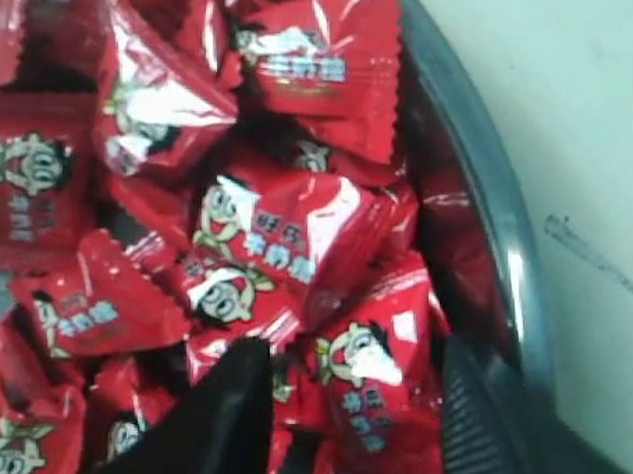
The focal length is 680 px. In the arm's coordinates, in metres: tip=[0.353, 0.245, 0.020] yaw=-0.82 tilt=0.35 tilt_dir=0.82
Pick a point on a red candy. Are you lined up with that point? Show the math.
Red candy: pixel (100, 307)
Where the gripper would land: (359, 369)
Offset right in the image ≈ -0.050 m
Offset up in the image ≈ 0.011 m
Image right, in the arm's axes = (cos(yaw), sin(yaw)) = (cos(-0.82), sin(-0.82)) = (0.682, -0.731)
Image up, in the arm's axes = (-sin(yaw), cos(yaw)) = (0.731, 0.682)
Move = offset right * image right + offset up * image up = -0.050 * (0.682, -0.731) + 0.011 * (0.731, 0.682) = (-0.026, 0.044) m
Target = tip + move = (0.353, 0.245) + (-0.026, 0.044) = (0.327, 0.289) m
Length of the move = sqrt((-0.026)^2 + 0.044^2) = 0.051 m
Lined up (within 0.02 m)? 0.051 >= 0.02, so no
